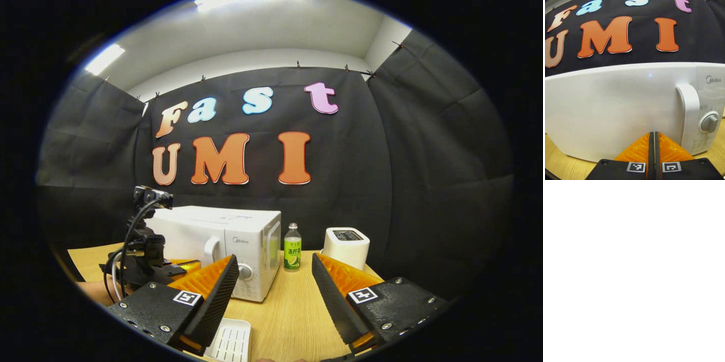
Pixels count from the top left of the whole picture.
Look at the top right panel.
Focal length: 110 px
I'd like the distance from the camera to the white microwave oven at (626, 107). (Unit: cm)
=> 13.9 centimetres.
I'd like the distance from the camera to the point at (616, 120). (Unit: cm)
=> 14.4 centimetres.
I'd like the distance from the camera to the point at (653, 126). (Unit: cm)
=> 14.4 centimetres.
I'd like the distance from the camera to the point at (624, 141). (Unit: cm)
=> 15.4 centimetres.
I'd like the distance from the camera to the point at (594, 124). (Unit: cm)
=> 14.8 centimetres.
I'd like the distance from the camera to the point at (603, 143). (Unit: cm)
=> 15.9 centimetres.
